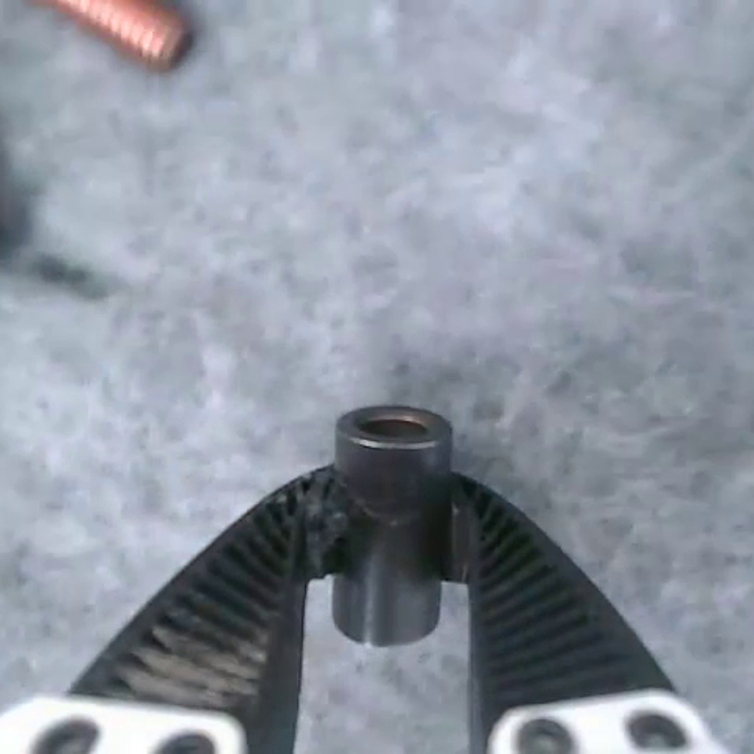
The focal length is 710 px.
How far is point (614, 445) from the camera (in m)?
0.129
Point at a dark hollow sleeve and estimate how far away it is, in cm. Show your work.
Pixel: (393, 542)
Endpoints: (392, 646), (394, 407)
Size in the image = √((394 − 392)² + (646 − 407)²) = 239 px
Actual size ≈ 3.8 cm
Depth = focal length × actual size ÷ size in the image = 710 × 3.8 ÷ 239 = 11.3 cm
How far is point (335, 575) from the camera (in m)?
0.115
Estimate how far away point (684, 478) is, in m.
0.131
